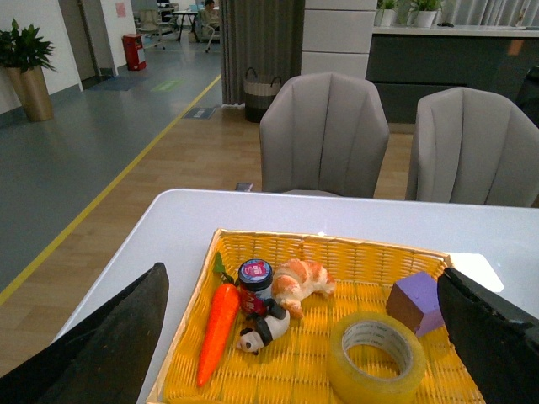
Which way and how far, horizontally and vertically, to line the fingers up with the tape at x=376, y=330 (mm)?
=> right by 133, down by 291
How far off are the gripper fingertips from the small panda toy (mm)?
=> 367
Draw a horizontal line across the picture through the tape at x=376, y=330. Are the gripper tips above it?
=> yes
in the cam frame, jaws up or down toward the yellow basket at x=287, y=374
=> down
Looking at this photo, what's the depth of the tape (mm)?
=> 439
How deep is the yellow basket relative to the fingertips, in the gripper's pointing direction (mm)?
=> 184
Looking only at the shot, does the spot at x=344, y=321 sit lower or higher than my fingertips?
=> lower
